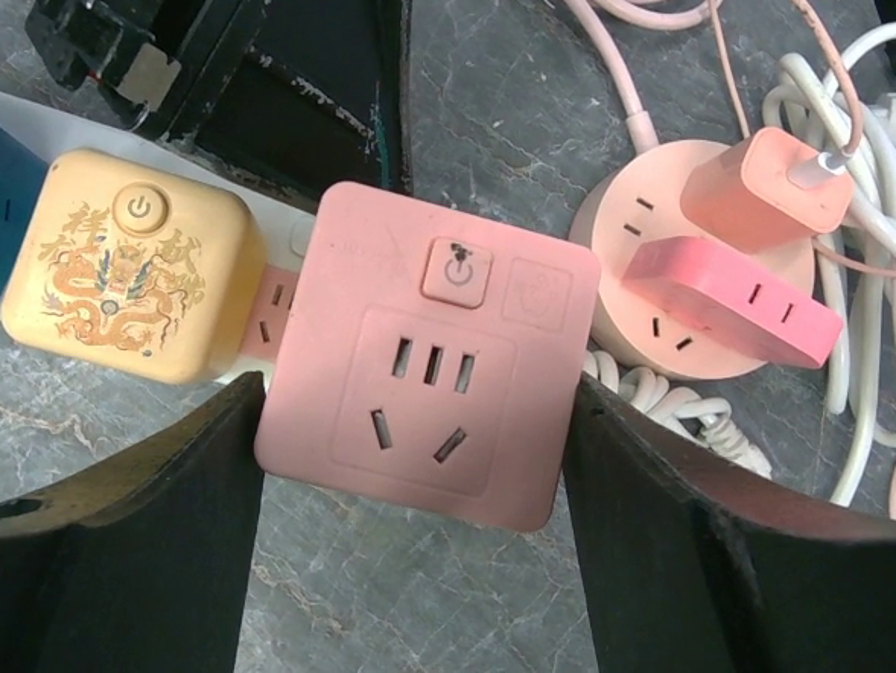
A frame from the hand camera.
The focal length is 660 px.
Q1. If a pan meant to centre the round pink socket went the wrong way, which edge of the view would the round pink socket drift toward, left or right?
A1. right

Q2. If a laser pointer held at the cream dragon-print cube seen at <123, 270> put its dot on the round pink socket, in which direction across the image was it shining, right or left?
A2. right

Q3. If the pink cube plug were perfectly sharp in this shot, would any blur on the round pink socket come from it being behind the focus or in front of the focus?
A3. behind the focus

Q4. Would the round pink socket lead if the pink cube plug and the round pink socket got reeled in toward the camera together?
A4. no

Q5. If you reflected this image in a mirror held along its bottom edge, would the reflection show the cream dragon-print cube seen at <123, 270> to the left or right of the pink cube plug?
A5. left

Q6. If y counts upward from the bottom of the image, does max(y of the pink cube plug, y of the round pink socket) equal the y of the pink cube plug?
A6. no

